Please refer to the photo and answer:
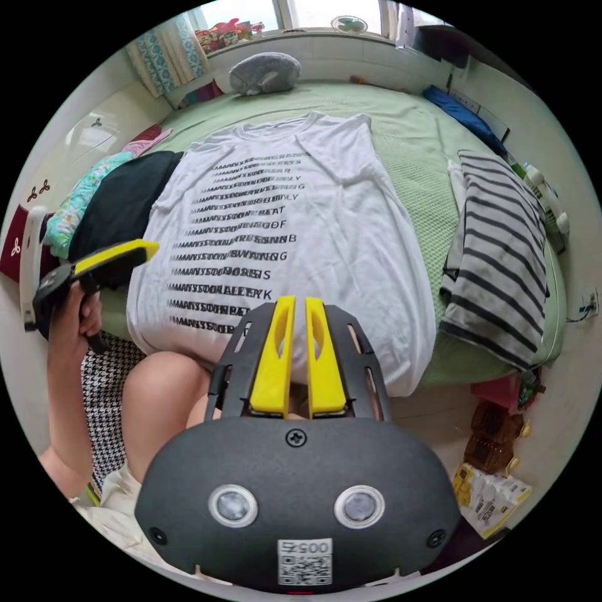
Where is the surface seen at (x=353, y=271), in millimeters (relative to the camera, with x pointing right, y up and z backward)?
(66, 44, -220)

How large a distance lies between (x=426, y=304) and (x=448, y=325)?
0.139 ft

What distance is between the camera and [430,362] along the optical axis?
21.0 cm

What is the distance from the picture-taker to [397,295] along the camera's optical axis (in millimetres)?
208

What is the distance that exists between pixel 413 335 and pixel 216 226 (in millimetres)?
361

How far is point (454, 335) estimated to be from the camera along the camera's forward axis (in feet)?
0.581

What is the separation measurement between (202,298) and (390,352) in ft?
0.925

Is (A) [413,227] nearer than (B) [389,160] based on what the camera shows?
Yes

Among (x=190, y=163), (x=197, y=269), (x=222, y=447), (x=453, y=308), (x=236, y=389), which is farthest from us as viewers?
(x=190, y=163)

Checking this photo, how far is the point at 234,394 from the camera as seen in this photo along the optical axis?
0.201ft

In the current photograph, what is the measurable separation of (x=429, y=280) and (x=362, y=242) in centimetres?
10.7

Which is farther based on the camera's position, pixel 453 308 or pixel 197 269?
pixel 197 269

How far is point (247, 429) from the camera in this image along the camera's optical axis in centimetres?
4.6

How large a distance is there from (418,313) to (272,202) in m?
0.283

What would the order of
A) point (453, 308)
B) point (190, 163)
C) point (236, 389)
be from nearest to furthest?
point (236, 389) → point (453, 308) → point (190, 163)

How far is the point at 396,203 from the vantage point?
0.223m

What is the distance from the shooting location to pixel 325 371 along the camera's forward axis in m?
0.072

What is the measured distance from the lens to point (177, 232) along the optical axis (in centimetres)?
28.7

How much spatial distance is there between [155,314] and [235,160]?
0.388 metres

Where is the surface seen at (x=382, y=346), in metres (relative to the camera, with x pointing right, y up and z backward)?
(0.102, -0.053, -0.209)

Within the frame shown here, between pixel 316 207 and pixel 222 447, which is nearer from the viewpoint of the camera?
pixel 222 447

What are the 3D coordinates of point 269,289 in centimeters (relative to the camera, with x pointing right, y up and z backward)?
(-4.6, 2.1, -23.5)

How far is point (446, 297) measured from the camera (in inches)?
7.80
